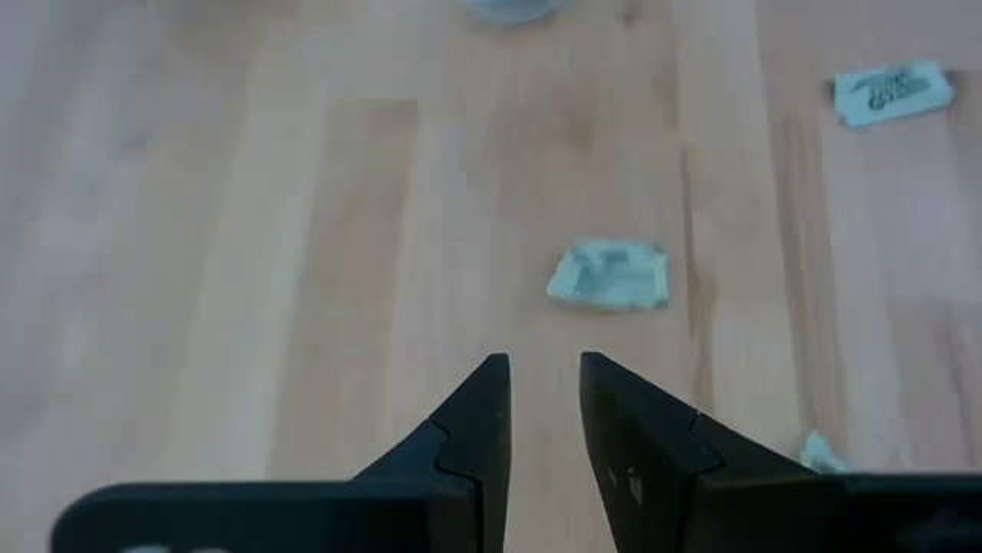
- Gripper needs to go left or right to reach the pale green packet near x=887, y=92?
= right
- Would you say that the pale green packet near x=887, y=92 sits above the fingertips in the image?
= yes
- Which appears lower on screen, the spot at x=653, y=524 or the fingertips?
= the spot at x=653, y=524
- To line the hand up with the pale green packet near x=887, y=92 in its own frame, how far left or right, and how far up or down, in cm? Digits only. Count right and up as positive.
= (20.1, 6.1)
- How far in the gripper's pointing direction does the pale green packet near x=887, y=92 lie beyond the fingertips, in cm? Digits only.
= 18.8
